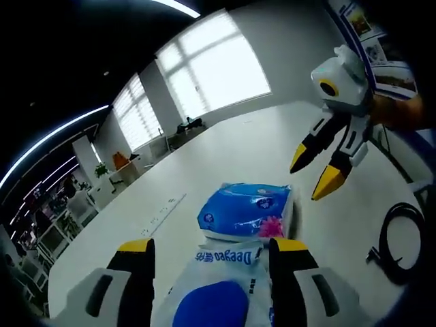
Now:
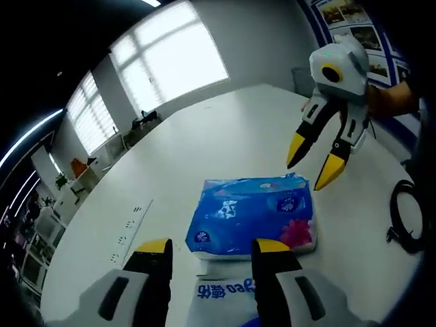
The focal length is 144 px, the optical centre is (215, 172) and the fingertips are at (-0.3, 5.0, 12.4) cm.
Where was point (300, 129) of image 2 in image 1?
[305, 141]
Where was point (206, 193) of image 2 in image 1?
[220, 190]
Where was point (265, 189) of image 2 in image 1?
[260, 193]
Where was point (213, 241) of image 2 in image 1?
[216, 222]
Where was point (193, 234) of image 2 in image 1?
[203, 215]
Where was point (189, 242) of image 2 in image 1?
[200, 220]
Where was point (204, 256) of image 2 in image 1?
[208, 234]
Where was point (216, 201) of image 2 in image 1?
[222, 195]
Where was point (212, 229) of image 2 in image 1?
[216, 214]
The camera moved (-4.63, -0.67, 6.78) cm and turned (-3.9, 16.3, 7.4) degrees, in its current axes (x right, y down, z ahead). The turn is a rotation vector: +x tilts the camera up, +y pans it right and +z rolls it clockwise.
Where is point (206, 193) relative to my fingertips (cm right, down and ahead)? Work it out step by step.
Match in image 1: (220, 190)
Lens distortion: small
Without the rotation = (220, 190) rotated by (3.9, -16.3, -7.4) degrees = (180, 182)
Parallax in x = 180 - 206 = -26 px
Pixels from centre = 180 - 215 = -35 px
Depth = (focal length · move right - pixels from centre · move ahead) / parallax = (144 · (-4.63) - (-35) · 6.78) / (-26) = (-666.72 - (-237.3)) / (-26) = -429.42 / (-26) = 16.5 cm
Right of the camera = (x - centre x) · depth / focal length = (206 - 215) · 16.5 / 144 = -1.0 cm
Down from the camera = (y - centre y) · depth / focal length = (193 - 172) · 16.5 / 144 = 2.4 cm
From the fingertips = (right, down, depth) - fingertips = (-1.0, 2.4, 16.5) - (-0.3, 5.0, 12.4) = (-0.7, -2.6, 4.1) cm
Would closing now pinch that exact spot? no
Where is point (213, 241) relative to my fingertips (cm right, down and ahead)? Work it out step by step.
Match in image 1: (216, 222)
Lens distortion: small
Without the rotation = (216, 222) rotated by (3.9, -16.3, -7.4) degrees = (181, 215)
Parallax in x = 181 - 213 = -32 px
Pixels from centre = 181 - 215 = -34 px
Depth = (focal length · move right - pixels from centre · move ahead) / parallax = (144 · (-4.63) - (-34) · 6.78) / (-32) = (-666.72 - (-230.52)) / (-32) = -436.2 / (-32) = 13.6 cm
Right of the camera ≈ -0.2 cm
Down from the camera ≈ 7.0 cm
From the fingertips = (right, down, depth) - fingertips = (-0.2, 7.0, 13.6) - (-0.3, 5.0, 12.4) = (0.1, 2.0, 1.2) cm
Would closing now pinch that exact spot? no
